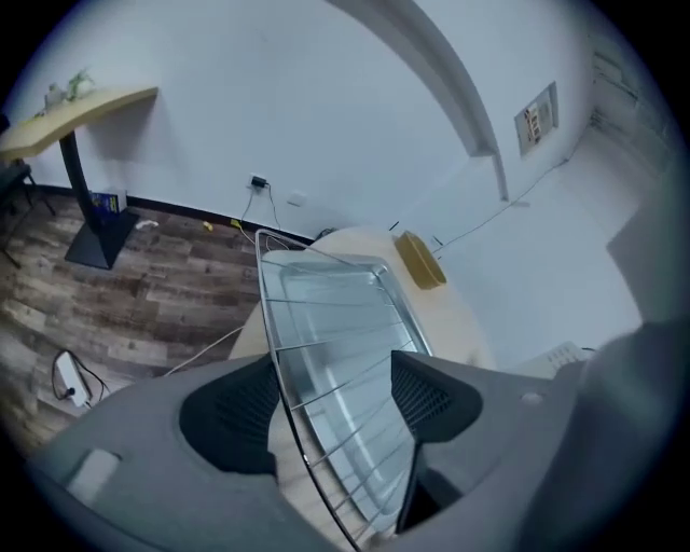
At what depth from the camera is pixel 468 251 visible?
1340mm

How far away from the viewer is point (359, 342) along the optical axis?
164mm

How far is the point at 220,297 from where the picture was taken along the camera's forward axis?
775 millimetres

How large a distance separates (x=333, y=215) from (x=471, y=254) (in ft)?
4.390

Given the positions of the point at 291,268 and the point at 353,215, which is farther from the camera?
the point at 353,215

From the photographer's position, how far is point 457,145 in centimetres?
75.8

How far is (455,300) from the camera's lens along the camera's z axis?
1.670ft

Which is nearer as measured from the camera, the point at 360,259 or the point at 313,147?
the point at 360,259

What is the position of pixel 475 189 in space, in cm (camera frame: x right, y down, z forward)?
(106.9, -67.1, 99.2)

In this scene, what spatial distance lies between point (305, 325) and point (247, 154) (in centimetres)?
96.0

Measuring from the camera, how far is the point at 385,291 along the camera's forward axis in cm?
25.8

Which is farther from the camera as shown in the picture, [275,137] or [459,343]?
[275,137]

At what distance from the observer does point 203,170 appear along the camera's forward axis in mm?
649

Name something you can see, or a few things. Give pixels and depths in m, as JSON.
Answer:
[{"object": "baking tray", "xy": [322, 298], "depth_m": 0.157}]

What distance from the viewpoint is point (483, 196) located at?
104.0cm

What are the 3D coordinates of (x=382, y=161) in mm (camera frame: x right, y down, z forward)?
(243, -667, 841)

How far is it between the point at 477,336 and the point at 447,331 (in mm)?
286

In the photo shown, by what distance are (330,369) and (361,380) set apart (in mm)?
49
